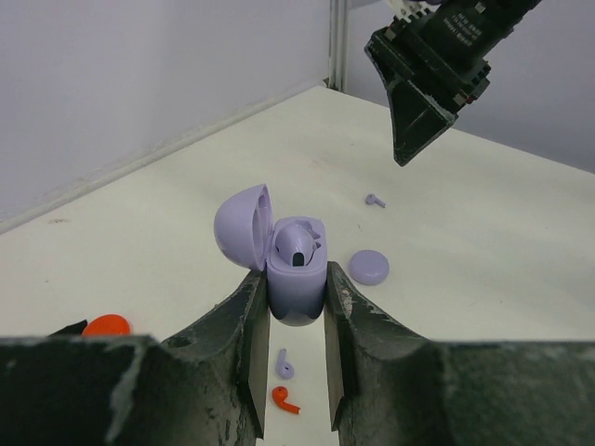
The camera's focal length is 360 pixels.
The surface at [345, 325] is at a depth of 8.4 cm.
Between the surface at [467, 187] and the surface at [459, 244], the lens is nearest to the surface at [459, 244].
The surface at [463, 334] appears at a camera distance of 39.2 cm.
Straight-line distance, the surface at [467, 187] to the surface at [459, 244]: 14.0 cm.
